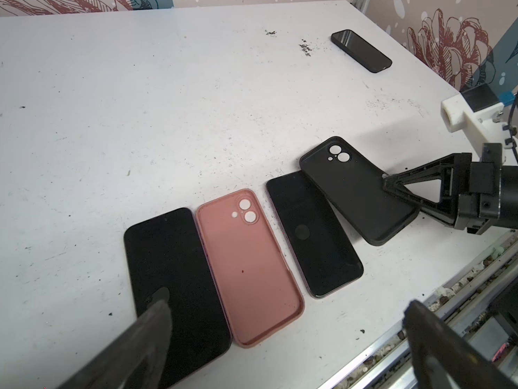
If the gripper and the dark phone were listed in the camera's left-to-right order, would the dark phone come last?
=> No.
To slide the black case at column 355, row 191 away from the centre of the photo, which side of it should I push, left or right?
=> Left.
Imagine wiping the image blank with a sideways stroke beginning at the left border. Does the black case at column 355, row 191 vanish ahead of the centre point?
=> No.
